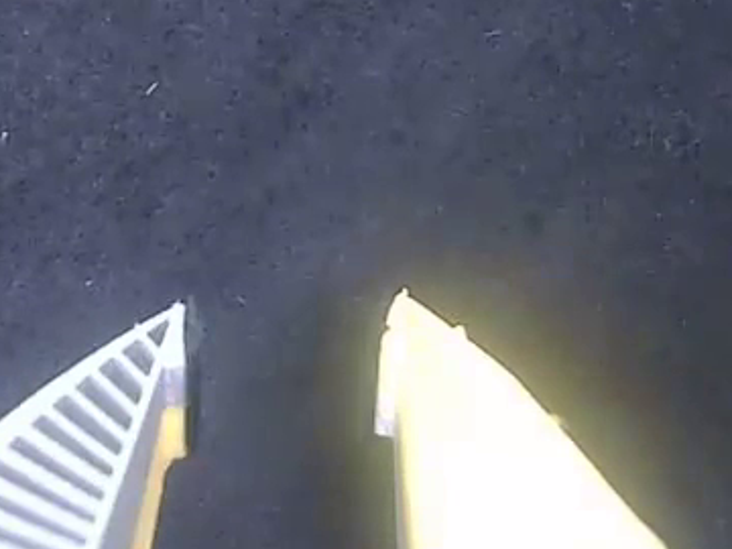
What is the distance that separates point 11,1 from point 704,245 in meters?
0.130

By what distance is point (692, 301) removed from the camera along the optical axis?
17.3 cm

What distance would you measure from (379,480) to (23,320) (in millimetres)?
67

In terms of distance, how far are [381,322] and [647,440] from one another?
0.052m

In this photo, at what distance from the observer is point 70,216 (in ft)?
0.508

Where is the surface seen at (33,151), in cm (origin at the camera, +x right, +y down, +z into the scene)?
(-5.7, -2.1, 15.3)

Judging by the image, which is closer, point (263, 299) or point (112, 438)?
point (112, 438)

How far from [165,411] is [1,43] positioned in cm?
7.7

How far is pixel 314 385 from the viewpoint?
16.2cm

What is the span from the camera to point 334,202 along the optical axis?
0.162m

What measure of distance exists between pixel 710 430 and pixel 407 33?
0.089m

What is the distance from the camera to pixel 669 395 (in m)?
0.173

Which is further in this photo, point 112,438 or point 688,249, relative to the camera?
point 688,249

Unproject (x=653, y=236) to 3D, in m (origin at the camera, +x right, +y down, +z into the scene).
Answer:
(0.051, -0.007, 0.171)

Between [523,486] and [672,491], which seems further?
[672,491]

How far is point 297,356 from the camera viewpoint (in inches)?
6.37

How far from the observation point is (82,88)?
0.506 feet

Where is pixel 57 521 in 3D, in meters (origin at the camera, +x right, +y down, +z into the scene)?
(-0.030, 0.024, 0.089)

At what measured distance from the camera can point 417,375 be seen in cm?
11.7

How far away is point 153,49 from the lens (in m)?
0.156

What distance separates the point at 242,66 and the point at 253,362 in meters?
0.052
